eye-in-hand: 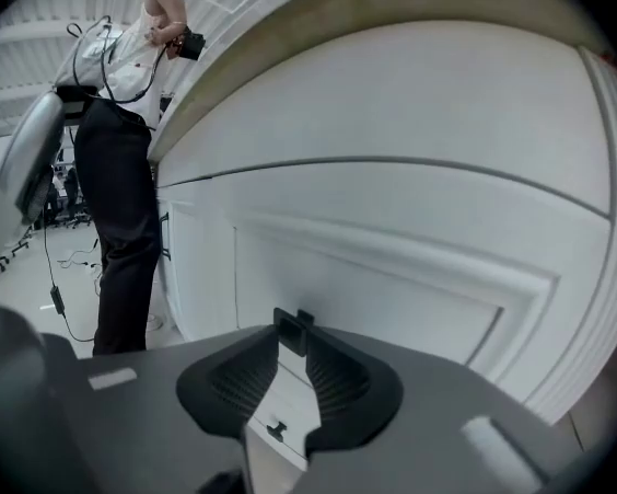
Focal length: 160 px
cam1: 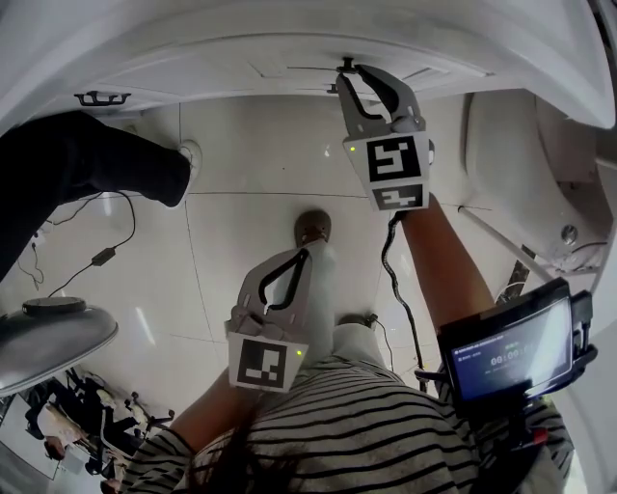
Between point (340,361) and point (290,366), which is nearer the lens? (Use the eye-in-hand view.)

Looks like point (340,361).

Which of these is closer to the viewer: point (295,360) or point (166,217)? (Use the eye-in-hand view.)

Looks like point (295,360).

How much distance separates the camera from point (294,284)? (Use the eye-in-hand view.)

It's roughly 112 millimeters from the lens.

